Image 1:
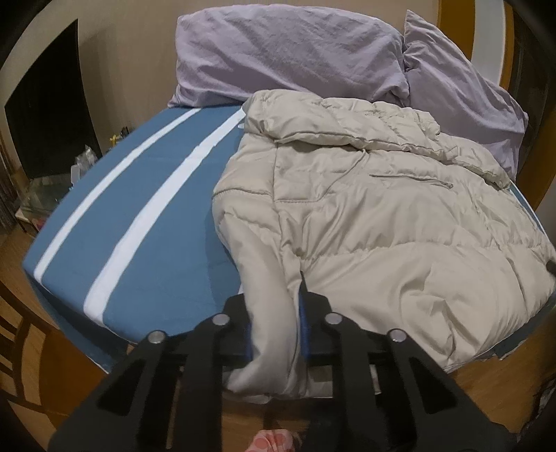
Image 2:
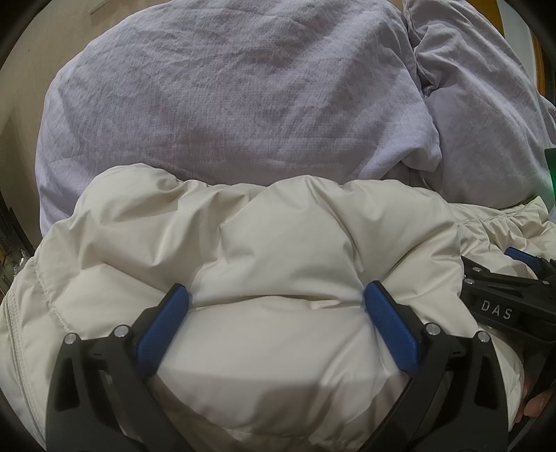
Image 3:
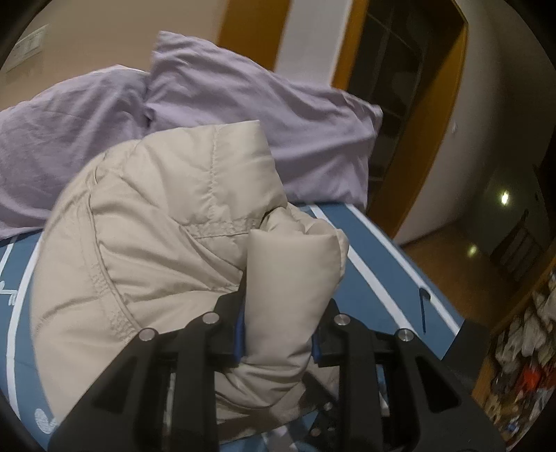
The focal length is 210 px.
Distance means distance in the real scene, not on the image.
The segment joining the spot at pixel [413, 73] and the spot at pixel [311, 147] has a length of 127 cm.
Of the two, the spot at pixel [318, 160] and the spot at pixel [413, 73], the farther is the spot at pixel [413, 73].
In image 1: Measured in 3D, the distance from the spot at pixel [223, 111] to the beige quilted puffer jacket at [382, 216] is 42 cm.
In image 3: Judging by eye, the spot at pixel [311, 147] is 46 cm from the camera.
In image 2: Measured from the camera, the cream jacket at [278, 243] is 10 cm away.
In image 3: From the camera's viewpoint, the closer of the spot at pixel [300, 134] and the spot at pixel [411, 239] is the spot at pixel [300, 134].
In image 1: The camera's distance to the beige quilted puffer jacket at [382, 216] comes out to 15 cm.
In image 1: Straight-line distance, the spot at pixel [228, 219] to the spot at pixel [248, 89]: 43 cm.
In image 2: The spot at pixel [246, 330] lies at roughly 9 cm from the camera.
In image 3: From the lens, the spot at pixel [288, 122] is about 43 cm away.
